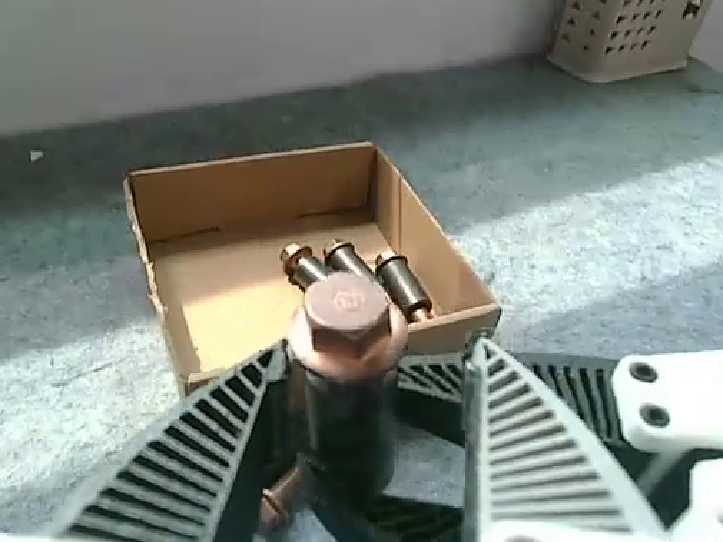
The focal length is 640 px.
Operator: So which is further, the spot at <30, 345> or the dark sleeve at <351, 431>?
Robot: the spot at <30, 345>
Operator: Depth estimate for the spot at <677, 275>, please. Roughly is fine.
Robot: 0.43 m
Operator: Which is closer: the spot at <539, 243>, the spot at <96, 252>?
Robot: the spot at <96, 252>
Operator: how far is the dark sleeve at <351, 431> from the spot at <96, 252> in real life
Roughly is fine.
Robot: 0.30 m
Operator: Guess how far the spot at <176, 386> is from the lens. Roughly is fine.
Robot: 0.31 m
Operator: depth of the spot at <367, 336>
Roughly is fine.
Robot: 0.11 m
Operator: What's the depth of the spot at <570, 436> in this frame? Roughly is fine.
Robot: 0.10 m
